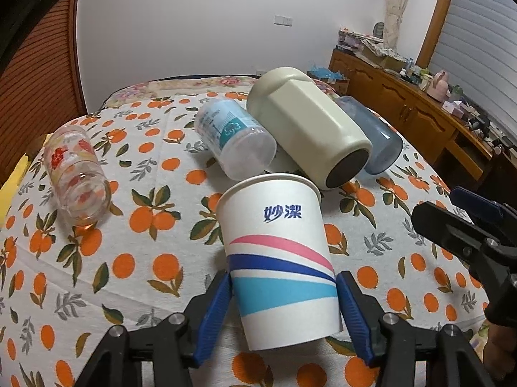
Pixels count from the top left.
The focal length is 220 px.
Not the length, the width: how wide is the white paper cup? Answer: The width of the white paper cup is 5.2 cm.
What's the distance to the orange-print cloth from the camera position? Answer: The range from the camera to the orange-print cloth is 13.1 cm.
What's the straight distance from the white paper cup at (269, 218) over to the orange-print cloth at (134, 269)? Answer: The straight-line distance between the white paper cup at (269, 218) and the orange-print cloth at (134, 269) is 11.3 cm.
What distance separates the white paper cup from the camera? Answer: The picture puts the white paper cup at a depth of 10.6 cm.
